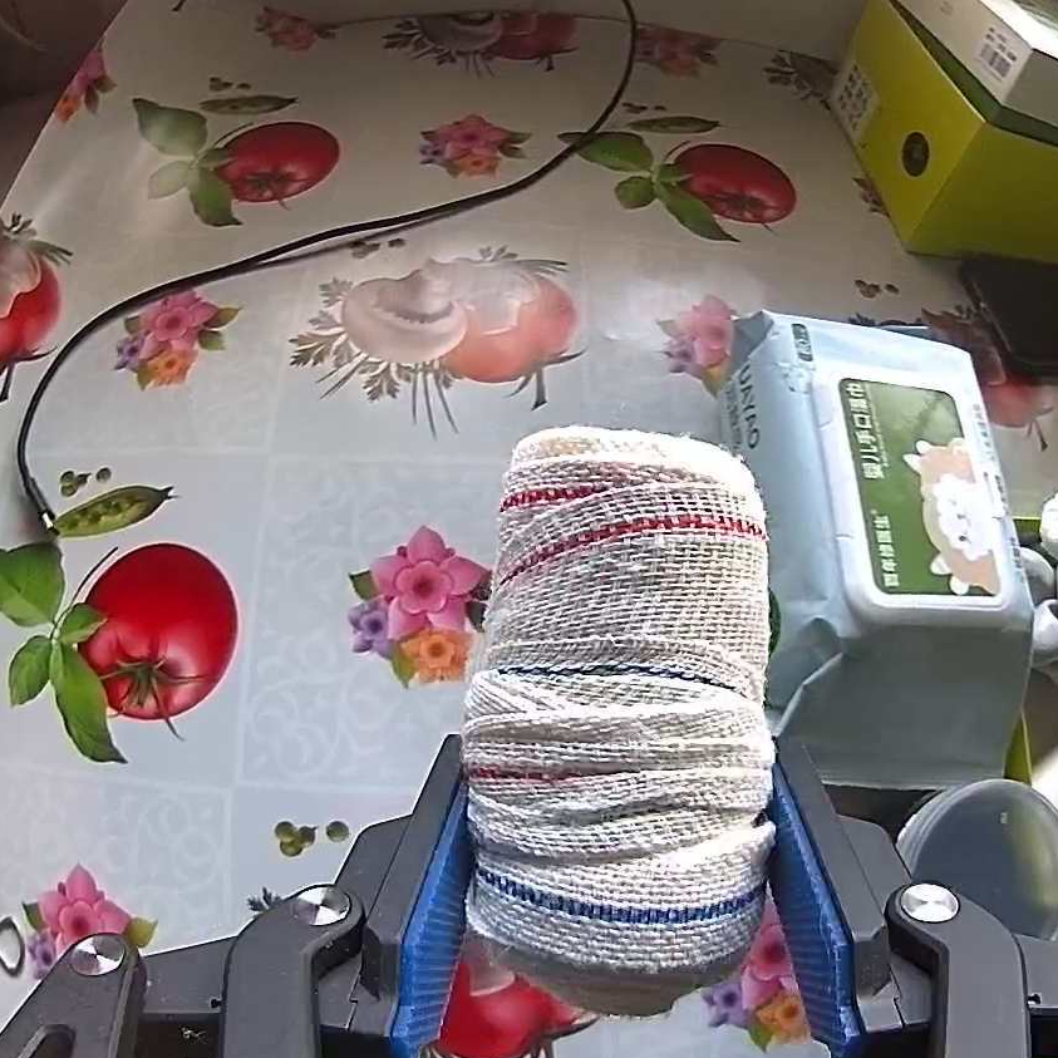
The woven white roll at (616,724) width?
(a) 2.0cm
(b) 4.0cm
b
Between the woven white roll at (616,724) and the shallow yellow-green box at (958,180), which is further from where the shot was taken?
(a) the shallow yellow-green box
(b) the woven white roll
a
